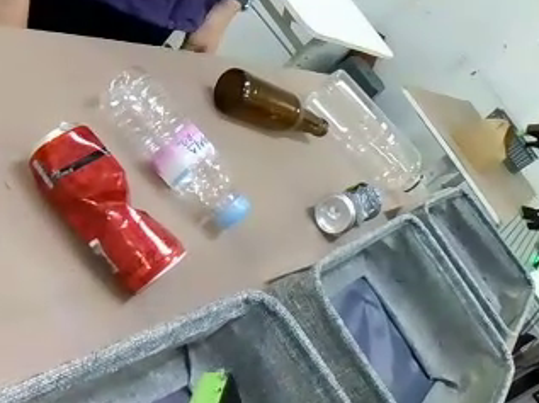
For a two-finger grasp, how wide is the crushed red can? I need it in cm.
4.8 centimeters

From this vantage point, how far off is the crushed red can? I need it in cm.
40.1 centimeters

